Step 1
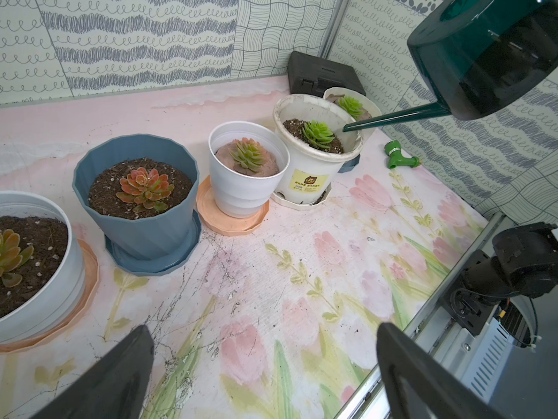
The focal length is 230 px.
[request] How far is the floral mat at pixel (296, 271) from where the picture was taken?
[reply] 40.2 cm
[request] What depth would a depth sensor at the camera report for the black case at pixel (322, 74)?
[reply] 73.6 cm
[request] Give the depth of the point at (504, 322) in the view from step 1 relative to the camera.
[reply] 45.9 cm
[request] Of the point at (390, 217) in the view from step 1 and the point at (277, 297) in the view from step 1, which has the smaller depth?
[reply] the point at (277, 297) in the view from step 1
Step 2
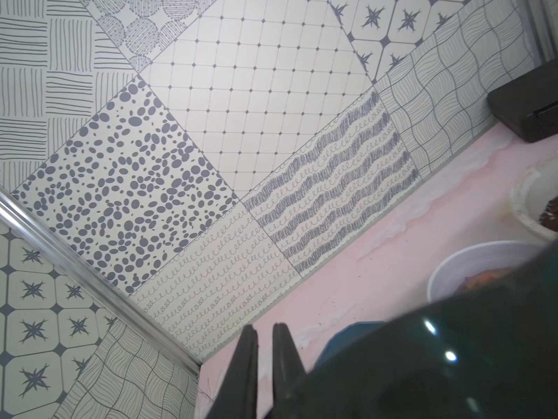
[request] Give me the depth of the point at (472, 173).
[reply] 54.6 cm
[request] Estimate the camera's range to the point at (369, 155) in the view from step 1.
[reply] 66.5 cm
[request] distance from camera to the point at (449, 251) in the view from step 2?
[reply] 44.3 cm
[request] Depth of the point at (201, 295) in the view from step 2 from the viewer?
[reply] 63.2 cm
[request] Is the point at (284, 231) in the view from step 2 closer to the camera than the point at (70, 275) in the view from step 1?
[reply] nope
